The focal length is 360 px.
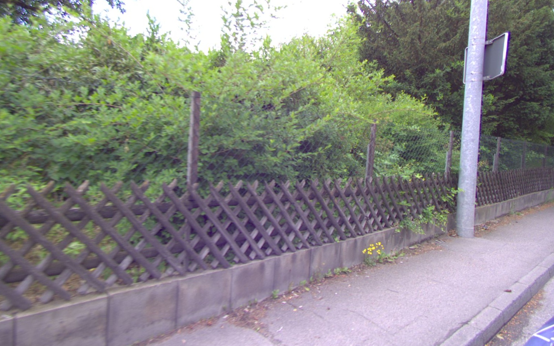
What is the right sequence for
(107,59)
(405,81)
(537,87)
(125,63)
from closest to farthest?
(125,63) → (107,59) → (405,81) → (537,87)

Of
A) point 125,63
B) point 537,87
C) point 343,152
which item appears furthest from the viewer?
point 537,87

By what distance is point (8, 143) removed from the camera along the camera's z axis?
10.4ft

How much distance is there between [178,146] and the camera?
332cm

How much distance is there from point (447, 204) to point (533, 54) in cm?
497

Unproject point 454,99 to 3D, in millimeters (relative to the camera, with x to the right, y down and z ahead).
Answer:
(3867, -1551, 8109)

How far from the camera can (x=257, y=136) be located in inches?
137

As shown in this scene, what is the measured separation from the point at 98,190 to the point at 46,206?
0.54 m

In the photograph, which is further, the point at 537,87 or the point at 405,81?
the point at 537,87

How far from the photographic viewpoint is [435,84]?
7882 mm

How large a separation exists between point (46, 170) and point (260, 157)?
1.90m

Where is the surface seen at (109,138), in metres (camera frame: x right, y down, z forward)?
(-1.59, -0.32, 3.31)

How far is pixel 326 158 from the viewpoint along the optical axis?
5163 mm

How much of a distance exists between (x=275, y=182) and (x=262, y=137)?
1.61ft

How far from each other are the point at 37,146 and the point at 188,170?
149 centimetres

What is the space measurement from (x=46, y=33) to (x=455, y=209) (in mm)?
6372

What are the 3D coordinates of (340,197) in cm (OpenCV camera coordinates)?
(74, 28, 431)

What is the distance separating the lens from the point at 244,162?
12.2 feet

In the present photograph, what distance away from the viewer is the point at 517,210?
9.08m

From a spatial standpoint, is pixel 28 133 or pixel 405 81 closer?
pixel 28 133

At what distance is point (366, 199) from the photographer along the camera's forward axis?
497cm

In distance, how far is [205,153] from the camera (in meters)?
3.42

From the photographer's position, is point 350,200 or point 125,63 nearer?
point 125,63
